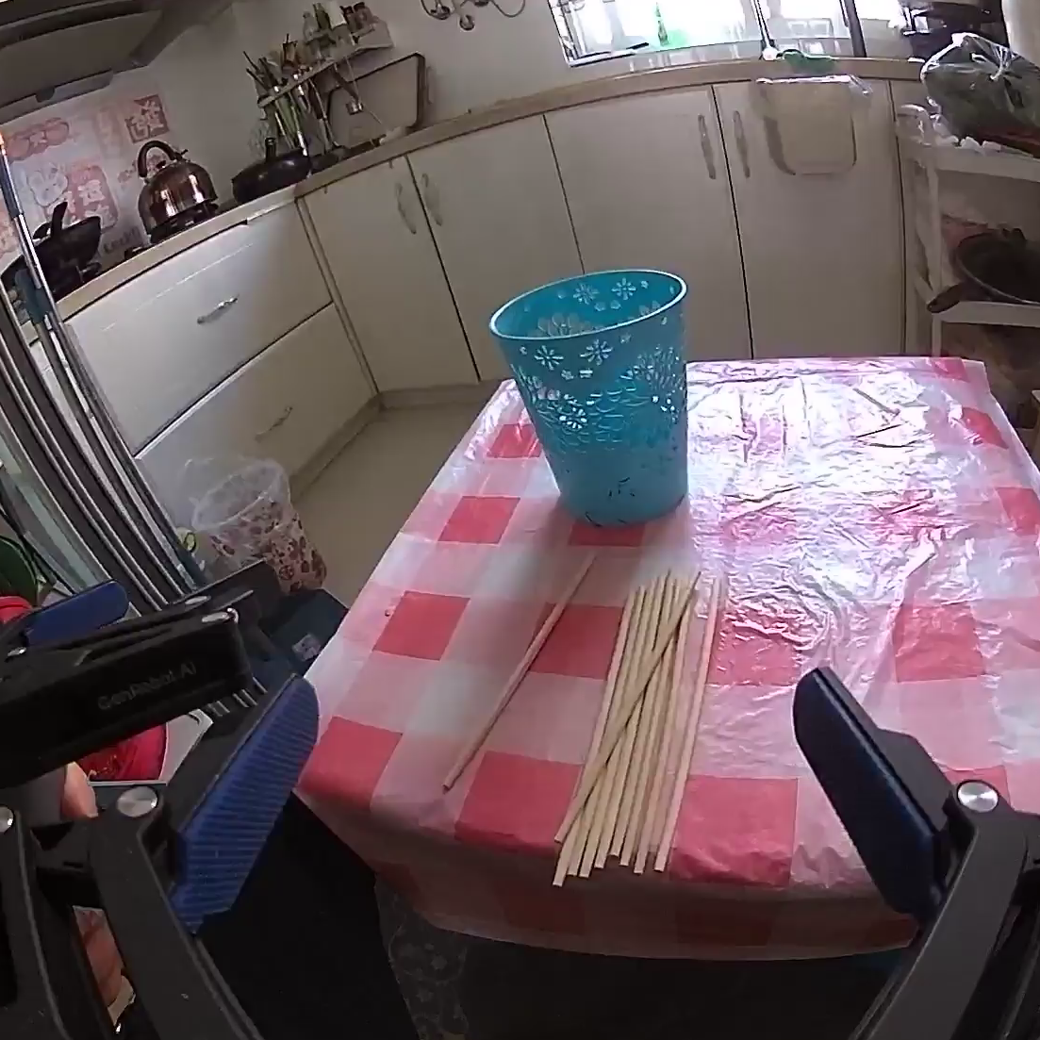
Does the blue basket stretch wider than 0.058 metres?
Yes.

